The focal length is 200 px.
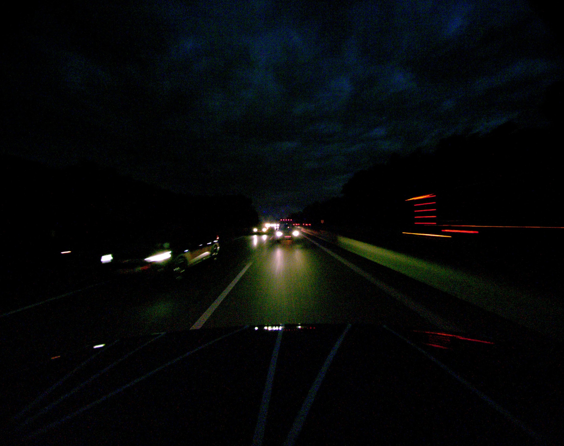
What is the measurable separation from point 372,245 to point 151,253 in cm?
745

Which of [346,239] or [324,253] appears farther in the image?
[346,239]

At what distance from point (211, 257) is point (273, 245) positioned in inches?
268

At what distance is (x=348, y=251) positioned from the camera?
10.2m

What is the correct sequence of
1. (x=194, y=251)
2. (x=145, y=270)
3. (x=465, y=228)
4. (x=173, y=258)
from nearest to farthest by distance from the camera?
(x=145, y=270) → (x=173, y=258) → (x=194, y=251) → (x=465, y=228)

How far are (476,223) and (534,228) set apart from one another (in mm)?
3123

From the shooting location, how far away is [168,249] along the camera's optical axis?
560cm

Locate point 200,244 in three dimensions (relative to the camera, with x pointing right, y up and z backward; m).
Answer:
(-2.95, -0.70, -7.08)

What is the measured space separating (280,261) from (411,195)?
57361 millimetres

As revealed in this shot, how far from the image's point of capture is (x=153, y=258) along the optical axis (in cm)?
499

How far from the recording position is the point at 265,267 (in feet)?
24.8

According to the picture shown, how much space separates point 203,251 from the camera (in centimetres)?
727

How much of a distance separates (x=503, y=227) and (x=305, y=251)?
11907 mm

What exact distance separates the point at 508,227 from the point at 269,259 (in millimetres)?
14006

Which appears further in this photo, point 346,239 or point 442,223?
point 442,223

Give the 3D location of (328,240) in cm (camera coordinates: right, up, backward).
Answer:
(354, -117, -1554)

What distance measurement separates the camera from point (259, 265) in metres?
7.93

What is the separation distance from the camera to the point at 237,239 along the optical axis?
21693 mm

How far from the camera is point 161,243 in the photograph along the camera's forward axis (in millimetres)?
6021

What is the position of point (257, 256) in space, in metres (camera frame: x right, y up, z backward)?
(-1.28, -1.58, -9.97)

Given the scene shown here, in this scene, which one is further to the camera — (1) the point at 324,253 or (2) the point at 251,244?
(2) the point at 251,244

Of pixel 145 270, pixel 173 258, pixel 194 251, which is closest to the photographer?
pixel 145 270

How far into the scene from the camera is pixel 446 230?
16.0 metres
